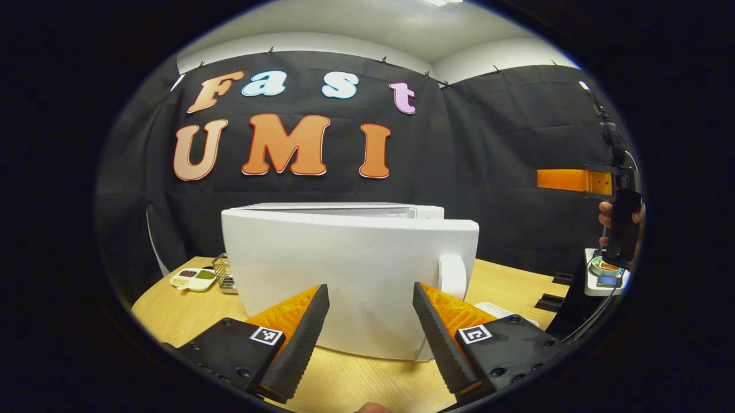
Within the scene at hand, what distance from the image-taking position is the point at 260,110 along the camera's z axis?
62.8 cm

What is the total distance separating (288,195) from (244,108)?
21.63 inches

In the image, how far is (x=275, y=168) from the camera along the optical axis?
26.82 inches

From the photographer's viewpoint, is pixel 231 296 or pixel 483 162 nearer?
pixel 231 296

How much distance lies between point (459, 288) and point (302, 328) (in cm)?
12.0

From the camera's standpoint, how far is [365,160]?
0.801 metres

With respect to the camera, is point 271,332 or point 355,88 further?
point 355,88

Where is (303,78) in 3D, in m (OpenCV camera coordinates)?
(-0.338, -0.793, 0.695)

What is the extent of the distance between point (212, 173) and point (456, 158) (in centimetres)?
123.2

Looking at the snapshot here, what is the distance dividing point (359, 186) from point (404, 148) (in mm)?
318

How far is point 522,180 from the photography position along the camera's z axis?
33.35 inches

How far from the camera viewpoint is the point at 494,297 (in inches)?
14.31

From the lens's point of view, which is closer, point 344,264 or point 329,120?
point 344,264

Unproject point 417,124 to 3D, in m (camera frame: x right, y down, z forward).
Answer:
(0.271, -0.520, 0.872)

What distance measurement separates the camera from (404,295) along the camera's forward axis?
156 mm

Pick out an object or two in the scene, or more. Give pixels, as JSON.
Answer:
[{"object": "table", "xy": [184, 310]}, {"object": "wire holder", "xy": [224, 274]}, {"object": "small dish", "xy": [192, 279]}]

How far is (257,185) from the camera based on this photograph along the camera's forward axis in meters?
0.662

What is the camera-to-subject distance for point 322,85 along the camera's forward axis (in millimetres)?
732
